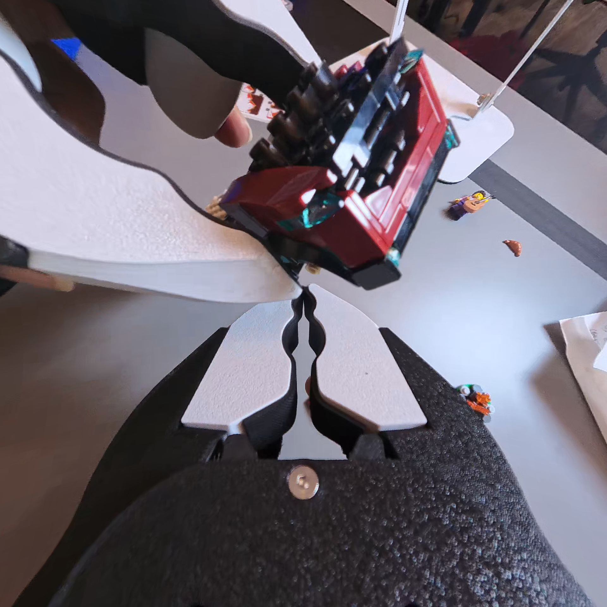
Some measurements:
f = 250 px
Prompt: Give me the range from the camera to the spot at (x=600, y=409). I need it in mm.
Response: 220 mm.

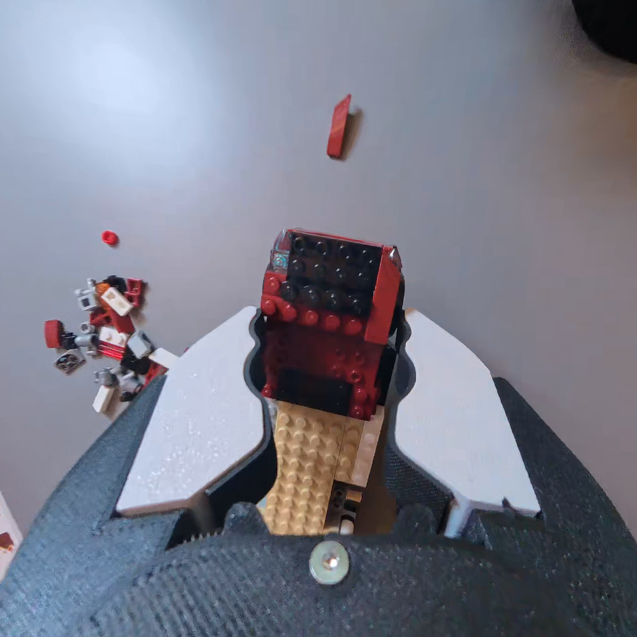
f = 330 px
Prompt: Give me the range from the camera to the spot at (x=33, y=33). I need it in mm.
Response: 216 mm.

